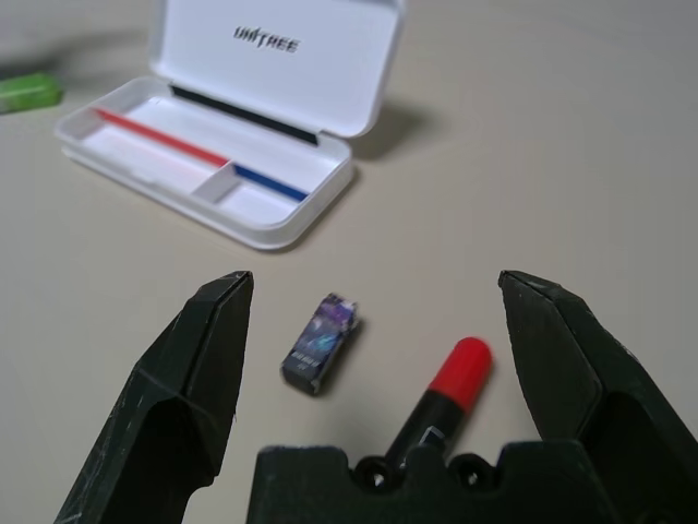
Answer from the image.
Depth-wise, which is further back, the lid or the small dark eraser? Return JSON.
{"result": "lid"}
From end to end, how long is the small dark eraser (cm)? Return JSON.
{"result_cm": 4.1}
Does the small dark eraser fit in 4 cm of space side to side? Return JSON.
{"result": true}
